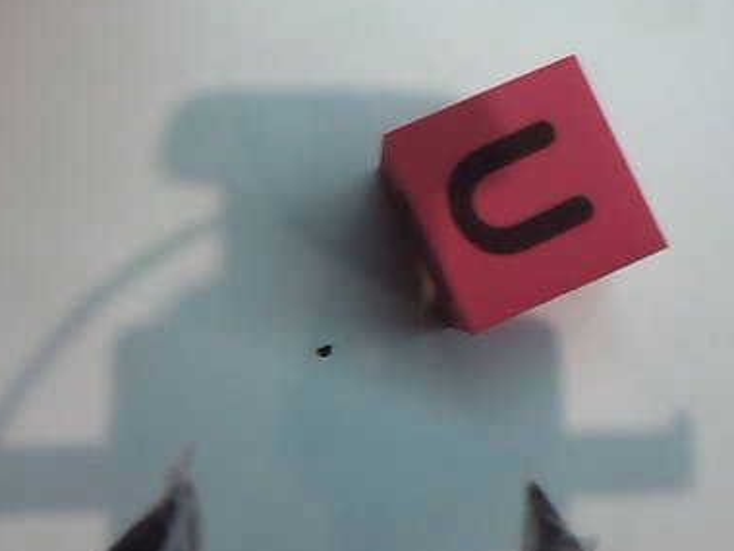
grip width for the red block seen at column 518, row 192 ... 5 centimeters
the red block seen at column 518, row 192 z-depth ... 20 centimeters
